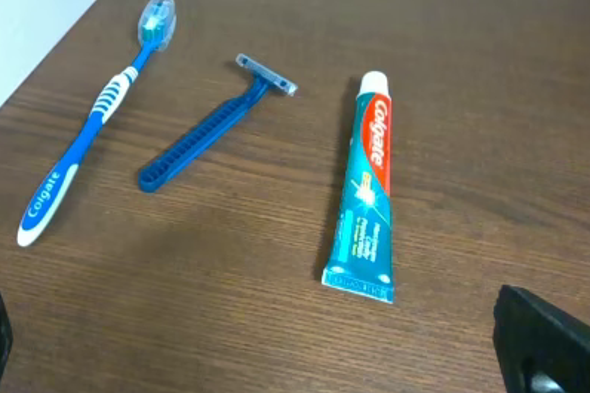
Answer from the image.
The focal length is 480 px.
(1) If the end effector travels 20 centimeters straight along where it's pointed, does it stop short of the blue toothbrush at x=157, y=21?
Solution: yes
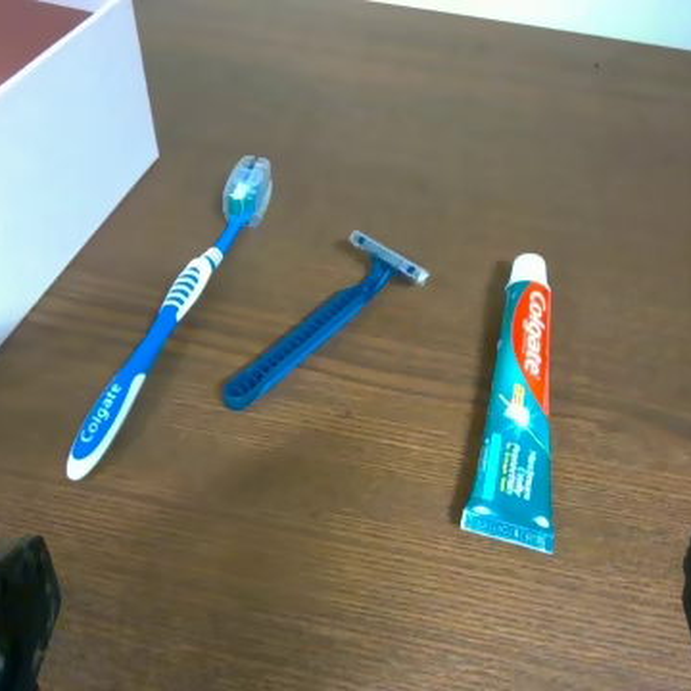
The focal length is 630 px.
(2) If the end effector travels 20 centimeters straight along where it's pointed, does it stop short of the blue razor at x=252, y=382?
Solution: no
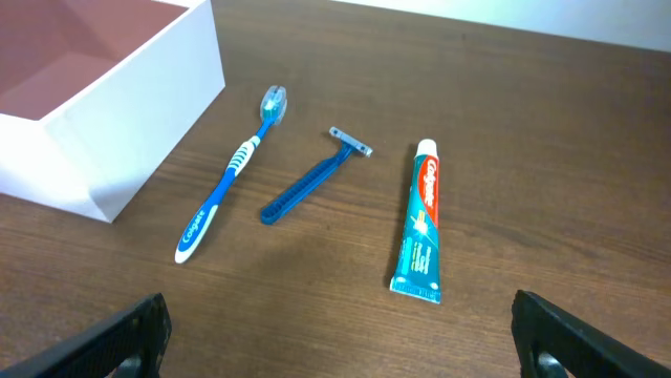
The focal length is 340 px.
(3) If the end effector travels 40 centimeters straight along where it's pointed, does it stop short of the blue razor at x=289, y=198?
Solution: no
